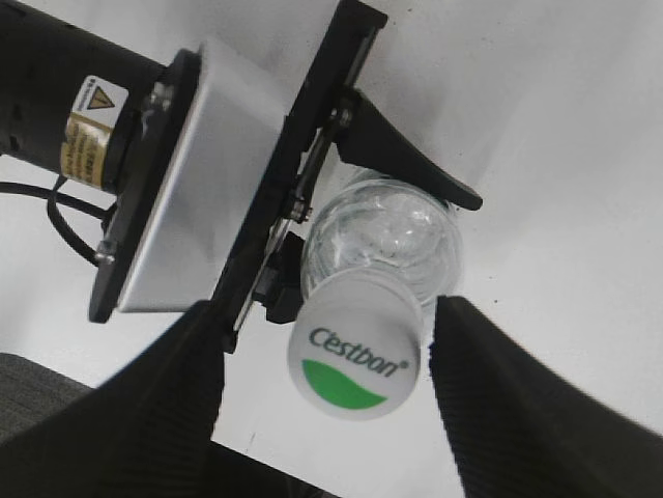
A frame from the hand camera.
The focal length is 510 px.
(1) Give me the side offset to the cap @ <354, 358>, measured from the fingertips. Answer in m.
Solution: 0.006m to the right.
